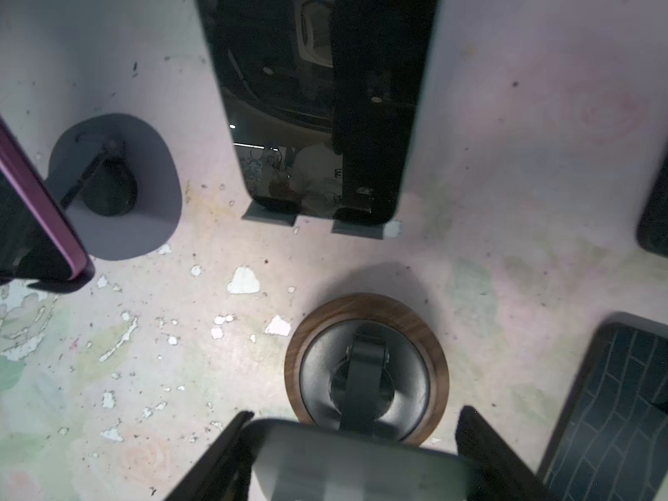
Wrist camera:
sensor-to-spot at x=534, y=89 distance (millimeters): 162
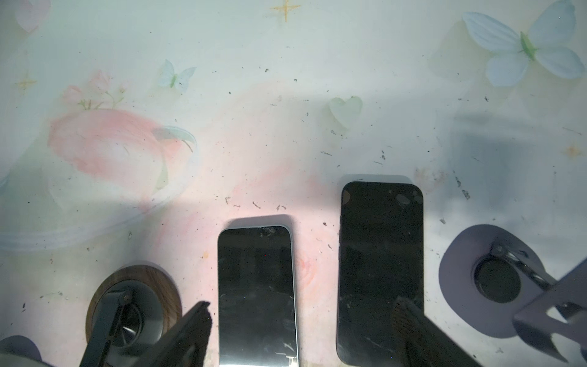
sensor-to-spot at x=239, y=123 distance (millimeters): 222
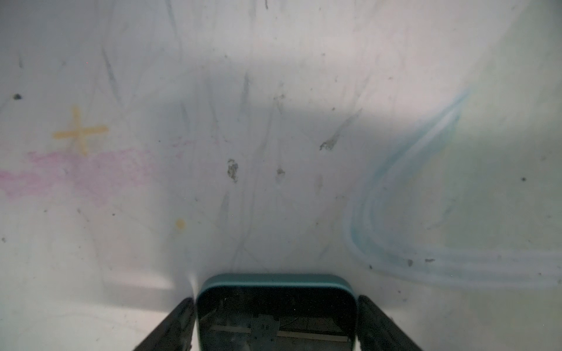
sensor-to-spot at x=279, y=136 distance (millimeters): 83
